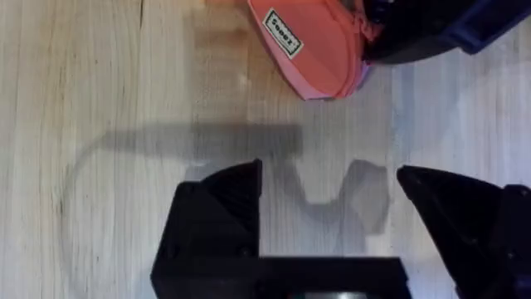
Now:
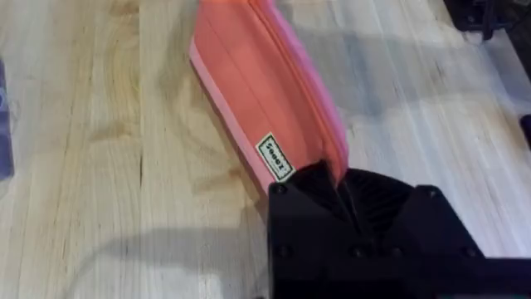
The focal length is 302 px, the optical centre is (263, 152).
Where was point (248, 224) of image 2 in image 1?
[248, 87]
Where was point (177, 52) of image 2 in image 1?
out of view
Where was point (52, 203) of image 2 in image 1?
[46, 28]
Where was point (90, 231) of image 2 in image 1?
[87, 64]
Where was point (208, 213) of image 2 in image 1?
[209, 69]
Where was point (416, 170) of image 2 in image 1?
[432, 65]
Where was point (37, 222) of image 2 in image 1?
[31, 45]
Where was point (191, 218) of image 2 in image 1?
[190, 70]
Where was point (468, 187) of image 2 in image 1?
[479, 92]
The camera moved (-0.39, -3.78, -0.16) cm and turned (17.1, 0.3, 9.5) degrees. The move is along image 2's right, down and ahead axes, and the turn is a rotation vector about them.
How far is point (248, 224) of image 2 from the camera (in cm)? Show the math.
Match in image 1: (248, 87)
Lens distortion: small
Corrected for the turn = (248, 87) rotated by (-17.1, -0.3, -9.5) degrees = (244, 181)
Shift in y = 181 - 224 = -43 px
Pixels from centre = 181 - 152 = 29 px
Depth = (focal length * move down - pixels from centre * move ahead) / shift = (302 * (-3.78) - 29 * (-0.16)) / (-43) = (-1141.56 - (-4.64)) / (-43) = -1136.92 / (-43) = 26.4 cm
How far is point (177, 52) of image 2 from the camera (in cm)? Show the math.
Match in image 1: out of view, so can't triangulate
Estimated depth: about 32.7 cm
